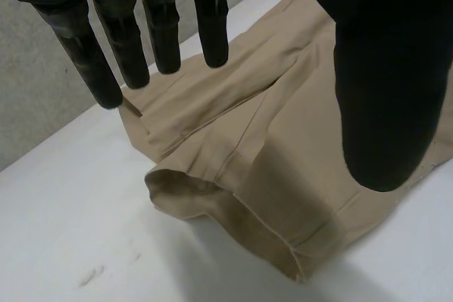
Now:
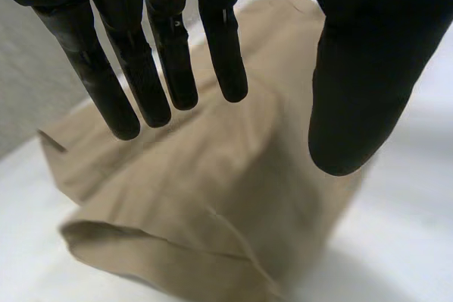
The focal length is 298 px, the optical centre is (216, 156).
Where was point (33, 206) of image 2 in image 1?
[112, 161]
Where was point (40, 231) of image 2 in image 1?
[122, 182]
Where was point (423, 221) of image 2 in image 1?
out of view
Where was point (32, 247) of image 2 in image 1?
[117, 195]
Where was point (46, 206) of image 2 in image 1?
[124, 161]
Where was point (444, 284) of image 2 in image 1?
out of view
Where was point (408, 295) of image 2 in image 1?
out of view
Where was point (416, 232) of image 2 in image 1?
out of view
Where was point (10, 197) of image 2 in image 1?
[89, 152]
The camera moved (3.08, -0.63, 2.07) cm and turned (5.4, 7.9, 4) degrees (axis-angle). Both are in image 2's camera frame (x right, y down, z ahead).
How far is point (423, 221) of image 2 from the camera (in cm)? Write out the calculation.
Match in image 1: out of view, so can't triangulate
Estimated depth ≈ 15.6 cm
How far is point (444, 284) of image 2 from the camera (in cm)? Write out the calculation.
Match in image 1: out of view, so can't triangulate
Estimated depth ≈ 13.2 cm
